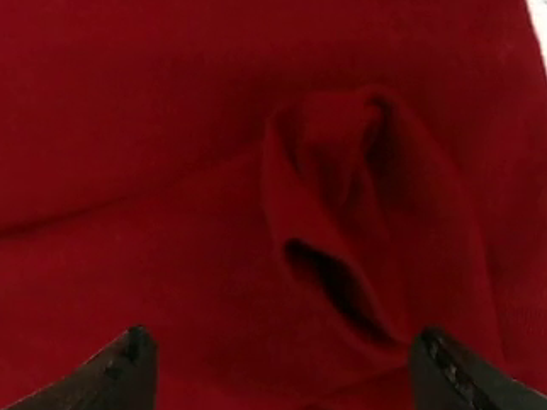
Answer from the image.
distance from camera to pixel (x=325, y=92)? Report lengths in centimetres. Roughly 17.8 centimetres.
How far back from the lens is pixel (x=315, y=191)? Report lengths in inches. Somewhere near 6.7 inches.
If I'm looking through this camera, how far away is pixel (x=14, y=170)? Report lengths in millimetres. Somewhere near 212 millimetres.
